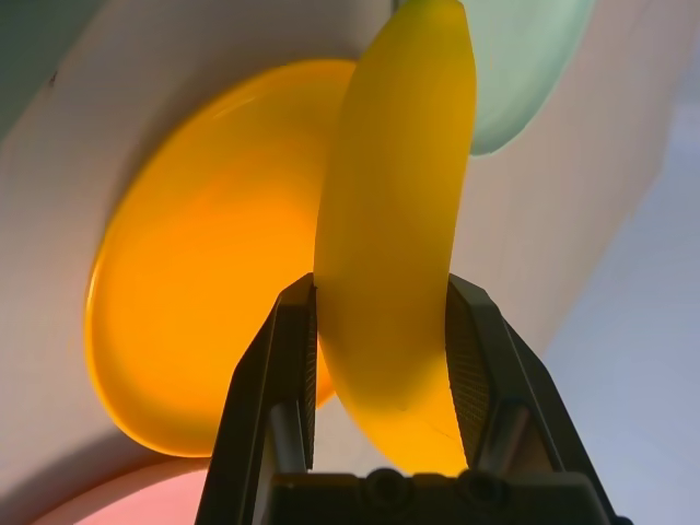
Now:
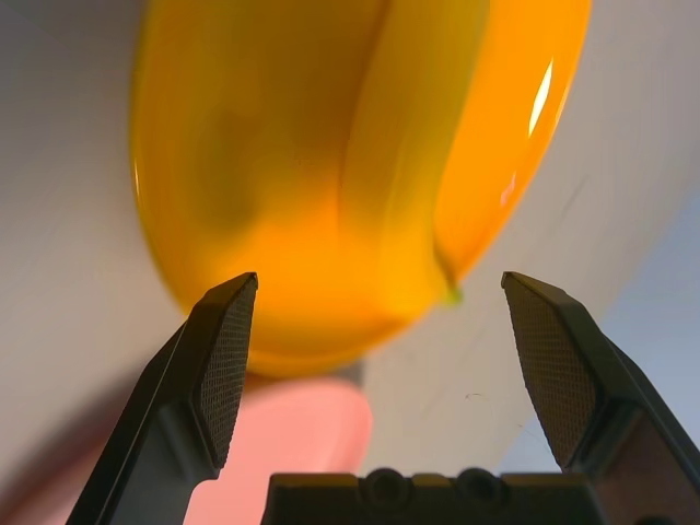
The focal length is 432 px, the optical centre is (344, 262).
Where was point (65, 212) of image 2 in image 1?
[39, 331]
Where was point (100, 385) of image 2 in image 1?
[41, 466]
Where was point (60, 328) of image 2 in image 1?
[18, 419]
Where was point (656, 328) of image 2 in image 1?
hidden
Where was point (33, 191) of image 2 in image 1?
[19, 318]
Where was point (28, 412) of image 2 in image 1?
out of view
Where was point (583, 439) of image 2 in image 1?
on the gripper
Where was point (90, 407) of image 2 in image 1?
[29, 486]
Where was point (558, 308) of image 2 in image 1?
on the gripper
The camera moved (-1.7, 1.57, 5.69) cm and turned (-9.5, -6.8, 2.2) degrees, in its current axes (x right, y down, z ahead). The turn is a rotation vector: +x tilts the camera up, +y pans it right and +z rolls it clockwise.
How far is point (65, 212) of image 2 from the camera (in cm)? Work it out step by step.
Same point in image 1: (39, 331)
Lens distortion: small
With the camera's turn undone = (39, 331) rotated by (9.5, 6.8, -2.2) degrees = (115, 266)
Disparity in y = 266 − 212 = 54 px
Pixels from centre = 266 − 262 = 4 px
Depth = (focal length × move down − pixels from centre × move ahead) ÷ disparity = (432 × 1.57 − 4 × 5.69) ÷ 54 = (678.24 − 22.76) ÷ 54 = 655.48 ÷ 54 = 12.1 cm
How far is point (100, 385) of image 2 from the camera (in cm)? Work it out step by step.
Same point in image 1: (41, 466)
Lens distortion: small
With the camera's turn undone = (41, 466) rotated by (9.5, 6.8, -2.2) degrees = (132, 383)
Disparity in x = 132 − 100 = 32 px
Pixels from centre = 132 − 344 = -212 px
Depth = (focal length × move right − pixels from centre × move ahead) ÷ disparity = (432 × (-1.7) − (-212) × 5.69) ÷ 32 = (-734.4 − (-1206.28)) ÷ 32 = 471.88 ÷ 32 = 14.7 cm
